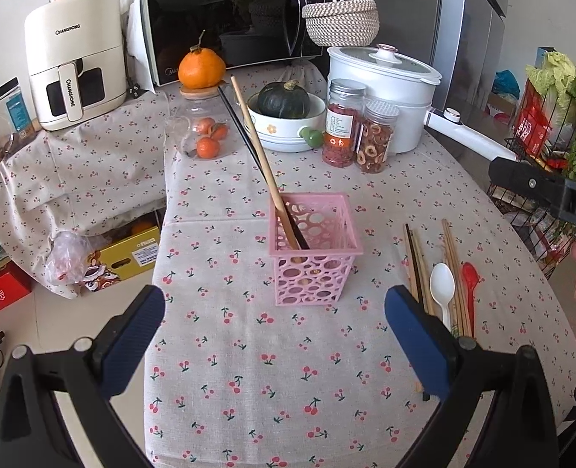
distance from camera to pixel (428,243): 0.341 m
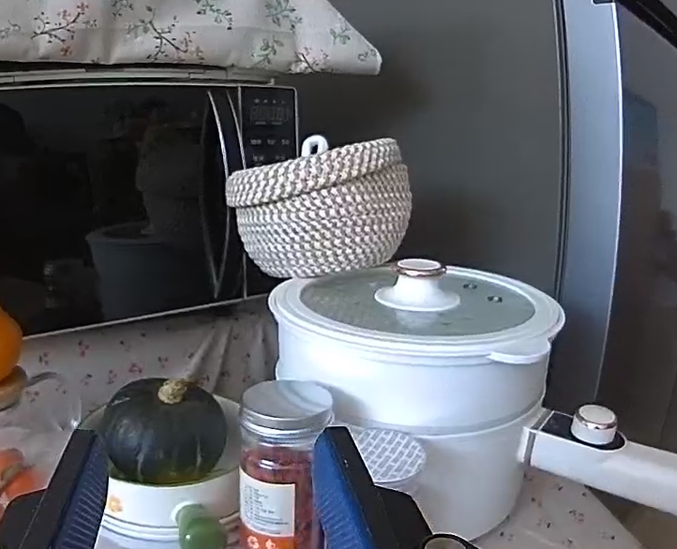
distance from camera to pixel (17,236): 0.467 m
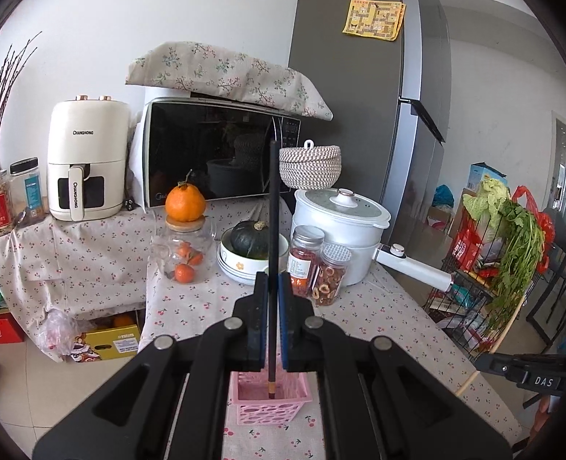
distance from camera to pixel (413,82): 0.487 m
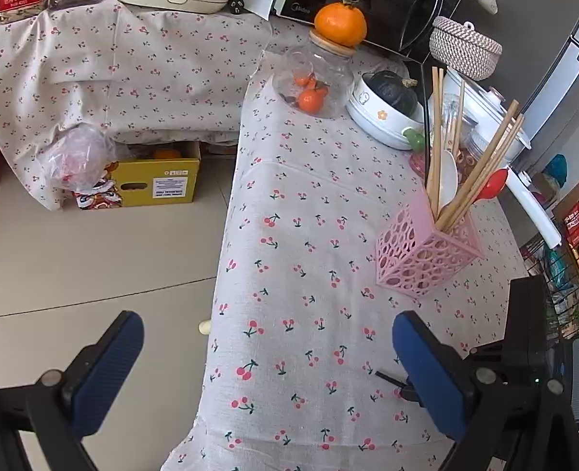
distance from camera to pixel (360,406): 0.219 m
